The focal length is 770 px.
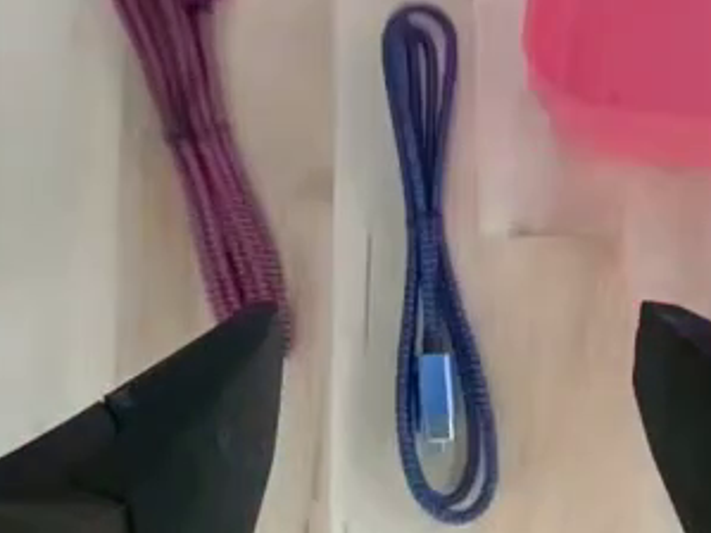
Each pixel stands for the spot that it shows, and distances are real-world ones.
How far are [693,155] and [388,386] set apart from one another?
115 millimetres

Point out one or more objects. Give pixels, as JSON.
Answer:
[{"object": "purple cord", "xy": [433, 262]}, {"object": "magenta cord", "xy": [196, 120]}]

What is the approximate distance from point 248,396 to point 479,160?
0.541 feet

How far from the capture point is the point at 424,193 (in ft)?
0.777

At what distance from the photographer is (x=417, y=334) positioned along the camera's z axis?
23.3cm

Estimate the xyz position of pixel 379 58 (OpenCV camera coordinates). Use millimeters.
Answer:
(8, -68, 250)

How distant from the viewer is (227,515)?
8.5 cm

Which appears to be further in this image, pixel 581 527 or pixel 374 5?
pixel 374 5

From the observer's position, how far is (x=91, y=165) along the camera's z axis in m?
0.269

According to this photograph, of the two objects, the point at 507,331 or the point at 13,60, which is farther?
the point at 13,60

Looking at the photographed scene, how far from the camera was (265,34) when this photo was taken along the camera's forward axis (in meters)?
0.260

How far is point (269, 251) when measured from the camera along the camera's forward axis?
0.250 m

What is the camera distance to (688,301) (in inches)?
8.67

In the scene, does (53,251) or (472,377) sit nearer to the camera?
(472,377)

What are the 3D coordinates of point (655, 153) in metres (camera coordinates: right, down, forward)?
(0.091, -0.034, 0.228)

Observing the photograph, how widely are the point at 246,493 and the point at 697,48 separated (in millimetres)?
202

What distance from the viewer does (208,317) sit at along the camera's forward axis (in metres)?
0.253

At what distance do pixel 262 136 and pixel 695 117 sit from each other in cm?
13.7
